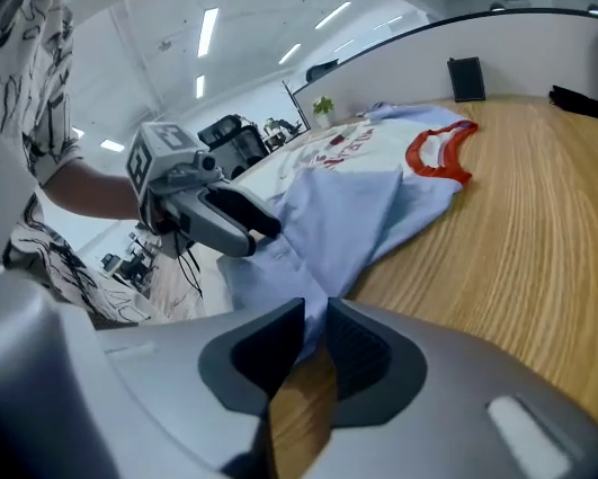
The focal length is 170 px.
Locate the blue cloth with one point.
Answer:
(314, 312)

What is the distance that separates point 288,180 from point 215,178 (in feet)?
0.572

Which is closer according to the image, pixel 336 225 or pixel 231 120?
pixel 336 225

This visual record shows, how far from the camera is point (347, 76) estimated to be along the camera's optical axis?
51.0cm

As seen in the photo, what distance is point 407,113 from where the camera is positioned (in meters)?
0.309

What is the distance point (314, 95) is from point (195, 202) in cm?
93.6

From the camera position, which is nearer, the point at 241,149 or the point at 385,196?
the point at 385,196

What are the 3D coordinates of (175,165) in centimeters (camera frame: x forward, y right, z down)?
(15.6, -13.8, -7.6)

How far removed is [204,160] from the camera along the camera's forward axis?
7.10 inches

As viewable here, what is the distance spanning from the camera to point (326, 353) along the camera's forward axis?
0.108 meters

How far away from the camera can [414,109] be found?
0.979 ft

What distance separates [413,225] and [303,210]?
0.123 m

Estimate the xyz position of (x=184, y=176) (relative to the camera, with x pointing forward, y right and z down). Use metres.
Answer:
(0.161, -0.127, -0.065)

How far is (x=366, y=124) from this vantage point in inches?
15.31

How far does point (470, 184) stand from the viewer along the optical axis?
0.113 meters

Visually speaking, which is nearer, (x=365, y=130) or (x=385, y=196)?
(x=385, y=196)

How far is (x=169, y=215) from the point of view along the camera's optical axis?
6.34 inches

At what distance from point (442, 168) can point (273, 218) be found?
201 mm
